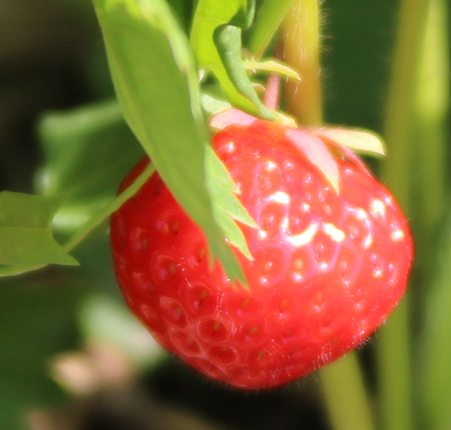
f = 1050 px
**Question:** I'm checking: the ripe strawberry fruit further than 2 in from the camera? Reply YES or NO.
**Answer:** YES.

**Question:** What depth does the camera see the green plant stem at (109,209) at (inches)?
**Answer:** About 3.9 in.

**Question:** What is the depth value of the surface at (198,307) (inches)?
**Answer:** About 4.2 in.

